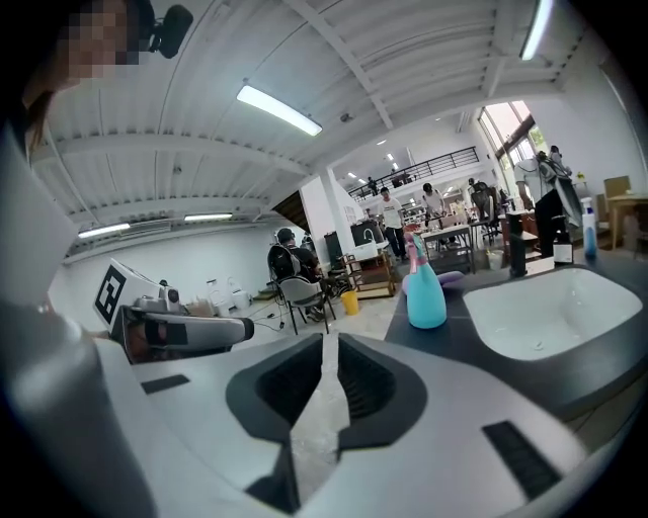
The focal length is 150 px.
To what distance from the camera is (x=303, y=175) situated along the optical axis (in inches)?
123.86

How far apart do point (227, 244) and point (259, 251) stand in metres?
1.093

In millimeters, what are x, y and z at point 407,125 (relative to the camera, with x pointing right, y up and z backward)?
(1337, 2204, -1882)

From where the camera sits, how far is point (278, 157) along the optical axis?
2.429m

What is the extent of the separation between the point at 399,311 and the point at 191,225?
5130 millimetres

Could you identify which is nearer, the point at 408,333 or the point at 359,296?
the point at 408,333

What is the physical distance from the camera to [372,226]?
2.865 metres

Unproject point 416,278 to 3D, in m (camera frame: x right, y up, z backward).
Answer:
(0.187, -0.042, -0.291)

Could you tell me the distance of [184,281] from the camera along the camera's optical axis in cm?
320.8

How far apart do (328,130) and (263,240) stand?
158.97 inches

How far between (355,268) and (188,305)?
411.8 cm

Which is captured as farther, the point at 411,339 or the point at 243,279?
the point at 243,279

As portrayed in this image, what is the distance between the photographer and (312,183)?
3753 mm

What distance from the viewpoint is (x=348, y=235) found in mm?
3037

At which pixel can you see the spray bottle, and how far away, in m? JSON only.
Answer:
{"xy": [425, 294], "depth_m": 0.274}

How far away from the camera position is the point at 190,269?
11.109 feet

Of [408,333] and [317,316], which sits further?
[317,316]

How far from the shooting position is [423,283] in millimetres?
279
